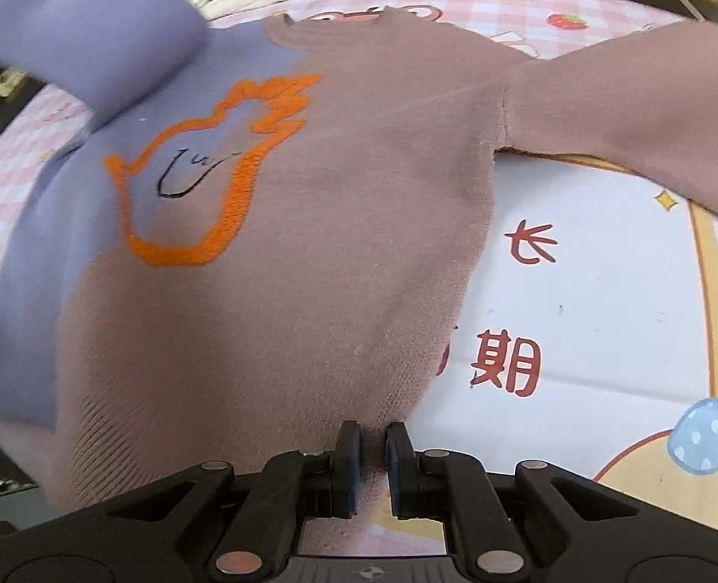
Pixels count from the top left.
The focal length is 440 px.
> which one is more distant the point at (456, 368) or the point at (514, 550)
The point at (456, 368).
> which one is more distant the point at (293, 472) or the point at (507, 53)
The point at (507, 53).
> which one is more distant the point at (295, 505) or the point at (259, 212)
The point at (259, 212).
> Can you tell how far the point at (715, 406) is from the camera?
About 14.1 centimeters.
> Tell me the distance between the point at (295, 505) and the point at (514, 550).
About 3.9 centimeters.
